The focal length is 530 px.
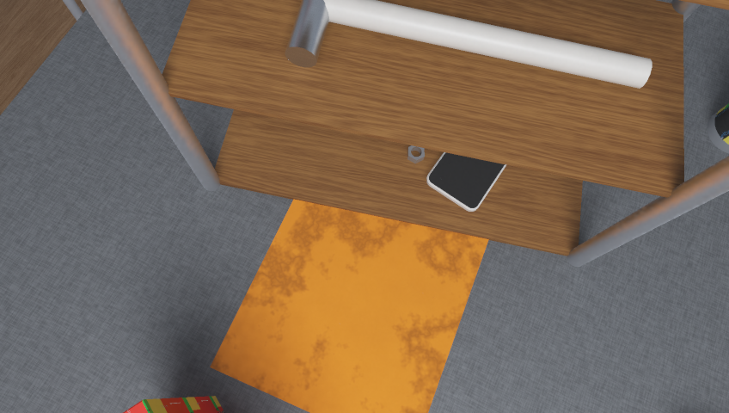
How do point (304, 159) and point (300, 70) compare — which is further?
point (304, 159)

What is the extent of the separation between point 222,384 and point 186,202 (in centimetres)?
20.6

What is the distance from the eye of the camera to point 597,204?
0.629 meters

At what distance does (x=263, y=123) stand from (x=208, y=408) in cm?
32.5

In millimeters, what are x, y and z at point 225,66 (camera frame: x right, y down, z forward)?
(-115, -116, 435)

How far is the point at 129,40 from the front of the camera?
352 mm

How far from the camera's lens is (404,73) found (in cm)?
44.2

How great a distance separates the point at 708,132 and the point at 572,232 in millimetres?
239

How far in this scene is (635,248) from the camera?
2.013 feet

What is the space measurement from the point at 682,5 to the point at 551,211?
24.5 cm

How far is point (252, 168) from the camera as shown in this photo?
2.025 feet

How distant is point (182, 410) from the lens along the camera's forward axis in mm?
403

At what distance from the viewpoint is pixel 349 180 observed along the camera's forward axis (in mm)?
618

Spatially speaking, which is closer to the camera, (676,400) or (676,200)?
(676,200)

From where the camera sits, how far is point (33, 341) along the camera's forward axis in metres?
0.547

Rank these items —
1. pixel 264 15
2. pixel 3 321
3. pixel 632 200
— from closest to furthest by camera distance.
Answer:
pixel 264 15 < pixel 3 321 < pixel 632 200

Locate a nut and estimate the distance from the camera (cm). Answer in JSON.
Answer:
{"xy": [413, 157], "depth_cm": 62.1}

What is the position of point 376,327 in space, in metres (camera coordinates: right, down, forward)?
(0.013, 0.130, 0.567)
